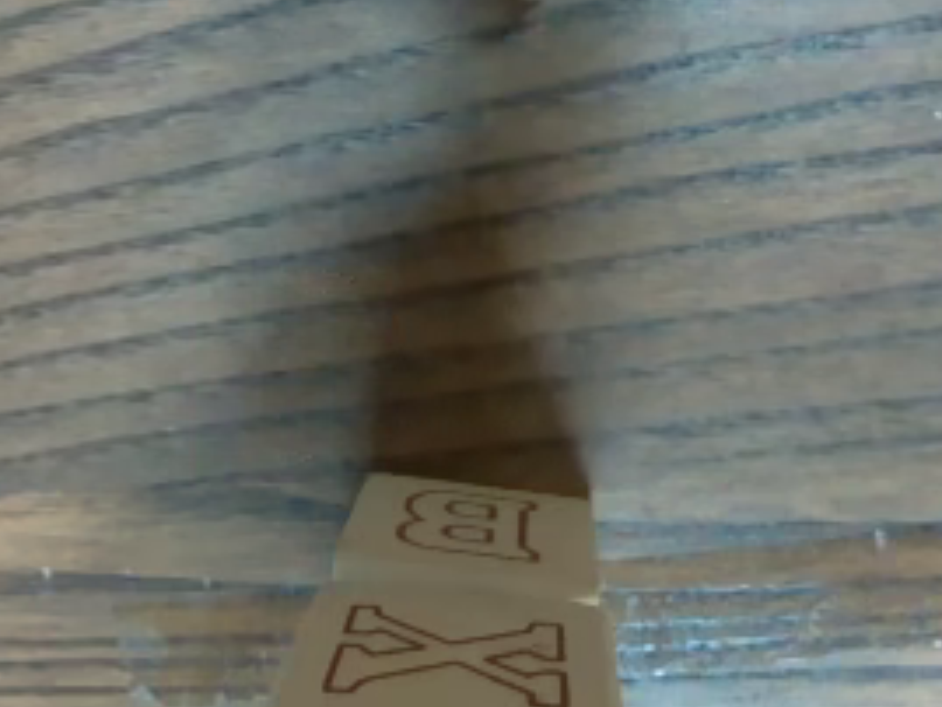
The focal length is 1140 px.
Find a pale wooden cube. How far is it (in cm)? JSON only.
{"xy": [435, 530], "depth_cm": 13.7}
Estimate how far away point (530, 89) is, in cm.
13.8
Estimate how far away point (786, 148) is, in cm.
13.6
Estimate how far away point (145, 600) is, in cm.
16.6
